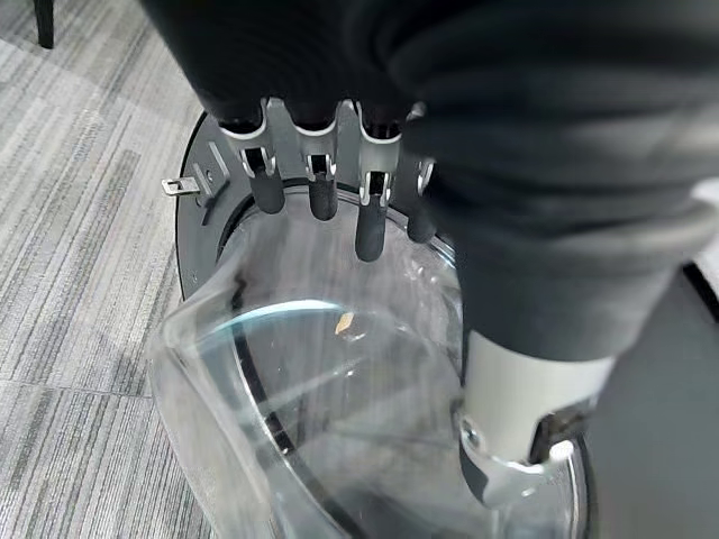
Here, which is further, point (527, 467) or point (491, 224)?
point (527, 467)

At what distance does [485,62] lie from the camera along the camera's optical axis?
0.167ft

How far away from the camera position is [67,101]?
61.6 centimetres

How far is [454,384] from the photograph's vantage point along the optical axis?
0.275 metres

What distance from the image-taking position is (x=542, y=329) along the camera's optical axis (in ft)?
0.241

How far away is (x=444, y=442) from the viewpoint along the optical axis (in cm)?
26.4

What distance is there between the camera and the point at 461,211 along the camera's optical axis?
2.67 inches

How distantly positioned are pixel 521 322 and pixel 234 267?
25.5 centimetres

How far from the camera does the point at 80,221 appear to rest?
0.567 metres

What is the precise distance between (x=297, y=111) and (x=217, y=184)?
0.174 metres

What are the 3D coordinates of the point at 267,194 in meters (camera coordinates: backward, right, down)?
(-0.154, -0.043, -0.042)

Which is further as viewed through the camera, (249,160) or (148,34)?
(148,34)

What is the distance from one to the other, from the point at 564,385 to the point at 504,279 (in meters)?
0.033

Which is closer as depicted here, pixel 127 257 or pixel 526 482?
pixel 526 482

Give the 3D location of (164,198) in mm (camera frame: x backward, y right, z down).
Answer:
(-670, -383, -174)

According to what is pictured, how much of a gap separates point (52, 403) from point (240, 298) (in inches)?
15.67

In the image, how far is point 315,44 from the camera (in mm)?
66

